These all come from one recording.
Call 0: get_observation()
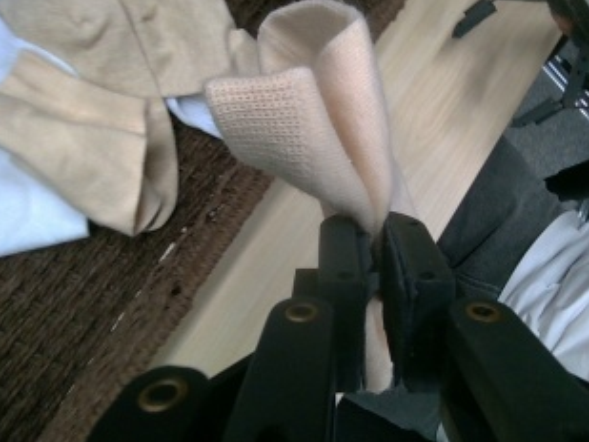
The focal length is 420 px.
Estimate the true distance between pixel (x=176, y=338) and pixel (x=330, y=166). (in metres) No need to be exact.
0.25 m.

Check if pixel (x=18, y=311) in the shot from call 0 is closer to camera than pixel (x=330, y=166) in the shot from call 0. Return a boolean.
False

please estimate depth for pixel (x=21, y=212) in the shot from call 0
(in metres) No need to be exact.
0.26 m.

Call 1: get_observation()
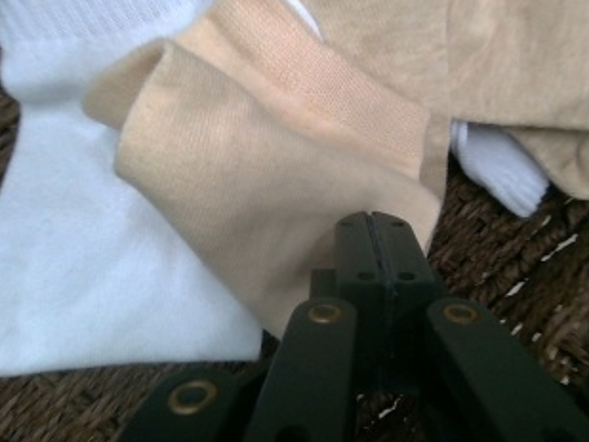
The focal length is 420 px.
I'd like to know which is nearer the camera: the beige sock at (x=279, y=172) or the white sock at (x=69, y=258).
The beige sock.

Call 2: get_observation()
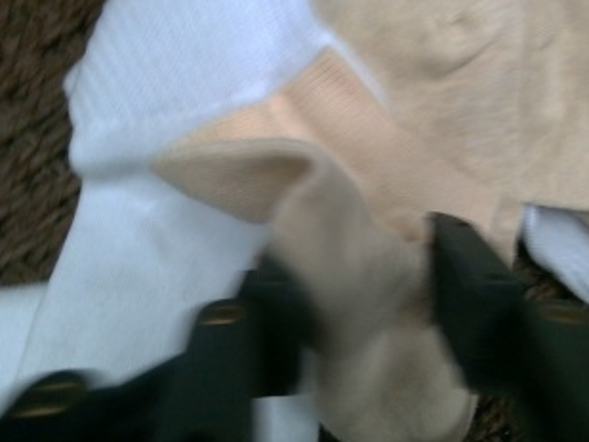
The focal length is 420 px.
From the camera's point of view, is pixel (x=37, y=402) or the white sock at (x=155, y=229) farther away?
The white sock at (x=155, y=229).

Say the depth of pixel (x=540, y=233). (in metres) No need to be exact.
0.13 m.

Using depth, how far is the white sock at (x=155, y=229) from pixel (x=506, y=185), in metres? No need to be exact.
0.11 m.

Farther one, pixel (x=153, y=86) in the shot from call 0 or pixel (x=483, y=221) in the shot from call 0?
Pixel (x=483, y=221) in the shot from call 0.

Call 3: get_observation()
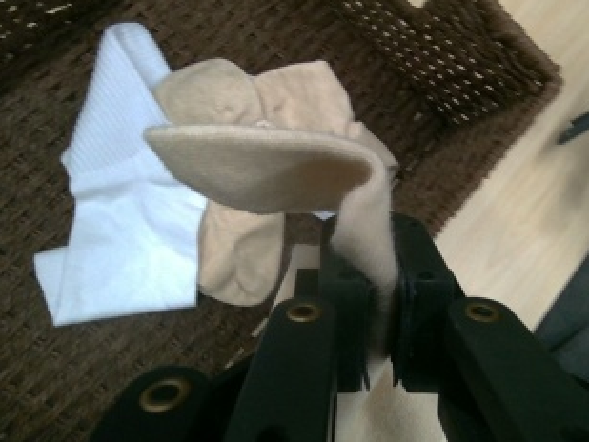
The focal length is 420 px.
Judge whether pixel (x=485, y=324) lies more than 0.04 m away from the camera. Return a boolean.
True

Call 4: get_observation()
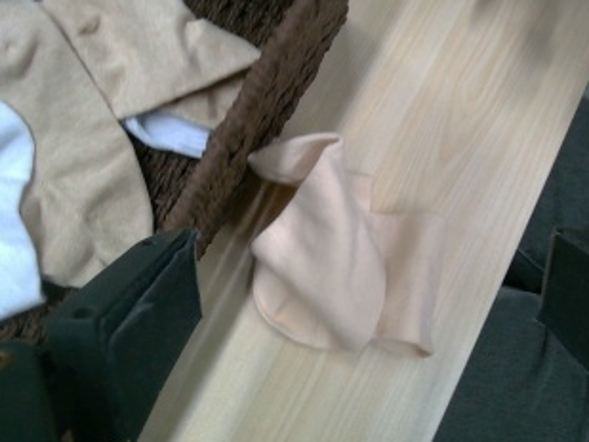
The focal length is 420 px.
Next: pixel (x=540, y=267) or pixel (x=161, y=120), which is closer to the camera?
Pixel (x=161, y=120).

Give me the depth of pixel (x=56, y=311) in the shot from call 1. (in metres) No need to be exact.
0.12 m.

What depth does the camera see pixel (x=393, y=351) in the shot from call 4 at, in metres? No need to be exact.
0.25 m.

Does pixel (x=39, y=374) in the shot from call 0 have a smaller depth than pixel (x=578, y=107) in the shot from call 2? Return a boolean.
False

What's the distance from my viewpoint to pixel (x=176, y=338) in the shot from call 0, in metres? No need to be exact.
0.31 m.

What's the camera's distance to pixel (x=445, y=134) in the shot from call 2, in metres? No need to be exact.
0.12 m.

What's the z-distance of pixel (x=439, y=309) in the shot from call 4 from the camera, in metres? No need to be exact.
0.25 m.

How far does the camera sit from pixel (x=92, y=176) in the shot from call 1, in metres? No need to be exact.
0.13 m.

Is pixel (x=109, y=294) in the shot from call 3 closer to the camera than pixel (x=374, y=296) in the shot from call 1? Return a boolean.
False

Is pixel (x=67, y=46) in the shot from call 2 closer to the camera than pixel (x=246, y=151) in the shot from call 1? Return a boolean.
False

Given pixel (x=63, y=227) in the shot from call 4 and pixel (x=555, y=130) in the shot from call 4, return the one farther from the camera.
Pixel (x=555, y=130) in the shot from call 4.

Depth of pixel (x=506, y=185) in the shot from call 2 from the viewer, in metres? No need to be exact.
0.12 m.

